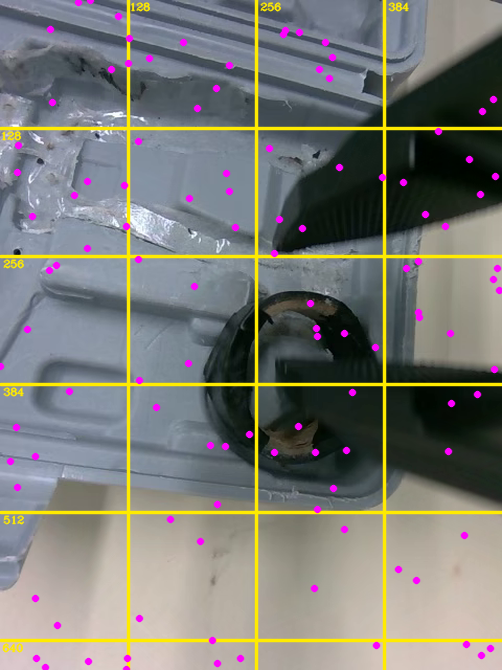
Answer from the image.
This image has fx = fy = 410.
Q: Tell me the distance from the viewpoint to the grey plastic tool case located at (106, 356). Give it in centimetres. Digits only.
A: 11.0
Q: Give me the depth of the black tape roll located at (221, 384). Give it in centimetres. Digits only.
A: 9.9
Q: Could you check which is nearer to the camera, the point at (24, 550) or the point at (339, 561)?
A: point at (24, 550)
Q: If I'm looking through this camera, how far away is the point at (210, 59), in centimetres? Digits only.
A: 12.2
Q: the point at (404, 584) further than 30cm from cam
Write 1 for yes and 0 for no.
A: 0
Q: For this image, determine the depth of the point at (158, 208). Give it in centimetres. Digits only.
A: 12.2
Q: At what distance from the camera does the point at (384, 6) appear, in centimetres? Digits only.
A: 14.5
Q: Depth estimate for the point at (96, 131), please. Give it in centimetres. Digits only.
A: 12.2
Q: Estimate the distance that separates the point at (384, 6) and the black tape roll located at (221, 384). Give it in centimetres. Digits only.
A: 14.9
